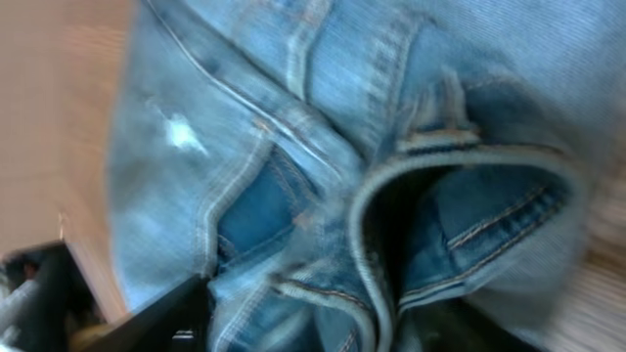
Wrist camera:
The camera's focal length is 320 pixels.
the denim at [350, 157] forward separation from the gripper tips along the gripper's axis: 4 centimetres
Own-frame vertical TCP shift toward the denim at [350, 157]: Up
